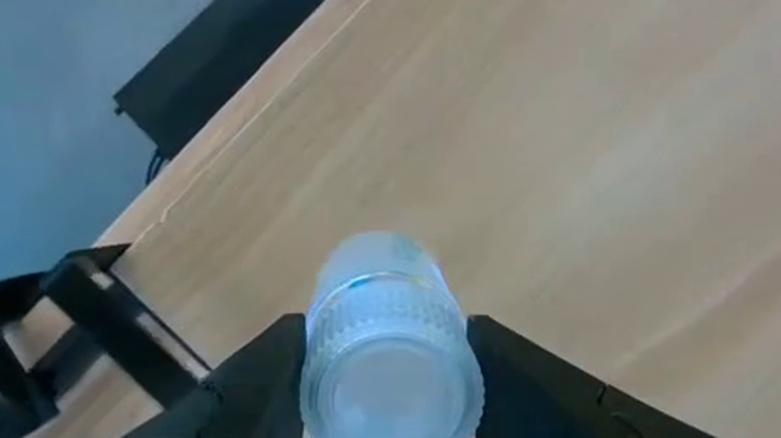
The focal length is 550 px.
whats the distance gripper tips -> the board located at column 611, row 159
(Unit: centimetres) Use a full sentence.
Answer:
Measured at the fingertips, my distance to the board located at column 611, row 159 is 9.0 centimetres.
